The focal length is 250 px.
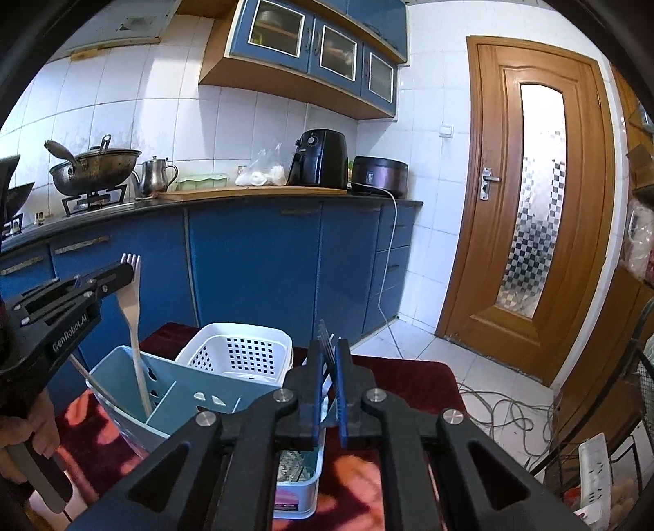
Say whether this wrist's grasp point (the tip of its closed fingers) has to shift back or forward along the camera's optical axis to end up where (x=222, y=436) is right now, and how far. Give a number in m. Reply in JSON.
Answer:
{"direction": "back", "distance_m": 0.067}

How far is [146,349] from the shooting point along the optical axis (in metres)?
0.359

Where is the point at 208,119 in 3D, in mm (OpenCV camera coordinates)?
(-537, -739, 852)

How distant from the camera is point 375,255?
1.205m

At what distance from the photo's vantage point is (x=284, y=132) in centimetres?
115.0

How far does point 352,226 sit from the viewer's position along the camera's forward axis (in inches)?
39.66

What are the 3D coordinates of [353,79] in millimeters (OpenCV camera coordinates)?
(130, -1032, 951)

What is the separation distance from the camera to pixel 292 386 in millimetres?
87

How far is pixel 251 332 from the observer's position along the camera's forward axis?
32.0 cm

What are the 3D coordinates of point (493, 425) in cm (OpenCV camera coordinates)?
(72.9, 62.5, 79.3)

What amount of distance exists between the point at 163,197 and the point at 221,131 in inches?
20.11

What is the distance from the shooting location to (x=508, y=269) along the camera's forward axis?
108.9cm

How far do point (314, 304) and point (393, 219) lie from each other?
608 mm

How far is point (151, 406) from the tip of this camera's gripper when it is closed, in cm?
19.0

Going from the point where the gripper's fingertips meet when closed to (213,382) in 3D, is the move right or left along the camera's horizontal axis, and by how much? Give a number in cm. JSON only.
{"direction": "left", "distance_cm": 9.0}

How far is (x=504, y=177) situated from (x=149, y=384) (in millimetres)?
1486

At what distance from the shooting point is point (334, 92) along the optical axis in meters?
0.968

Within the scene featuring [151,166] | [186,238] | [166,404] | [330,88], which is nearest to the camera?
[166,404]

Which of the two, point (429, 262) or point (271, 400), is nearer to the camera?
point (271, 400)

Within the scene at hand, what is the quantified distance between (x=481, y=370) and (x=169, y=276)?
1.493 m

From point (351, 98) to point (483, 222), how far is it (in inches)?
37.61

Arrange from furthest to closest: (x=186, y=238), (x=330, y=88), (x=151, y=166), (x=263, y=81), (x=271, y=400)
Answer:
(x=330, y=88), (x=263, y=81), (x=151, y=166), (x=186, y=238), (x=271, y=400)

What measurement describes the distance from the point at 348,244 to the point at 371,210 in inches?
7.86

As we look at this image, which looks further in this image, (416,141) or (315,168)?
(416,141)

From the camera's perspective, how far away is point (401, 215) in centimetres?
126.4

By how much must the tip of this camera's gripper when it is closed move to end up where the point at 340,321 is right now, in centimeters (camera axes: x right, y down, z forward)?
(5.7, 14.2, 104.2)

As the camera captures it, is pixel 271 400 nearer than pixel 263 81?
Yes
